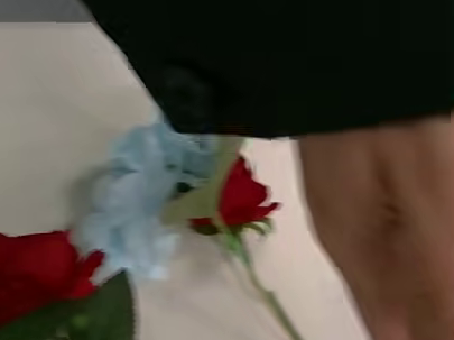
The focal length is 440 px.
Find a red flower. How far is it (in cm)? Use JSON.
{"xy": [3, 278], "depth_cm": 24.3}
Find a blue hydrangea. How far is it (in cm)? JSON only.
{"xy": [124, 211], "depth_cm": 29.2}
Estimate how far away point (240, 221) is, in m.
0.404
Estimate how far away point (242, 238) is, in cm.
45.3
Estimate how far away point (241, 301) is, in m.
0.411
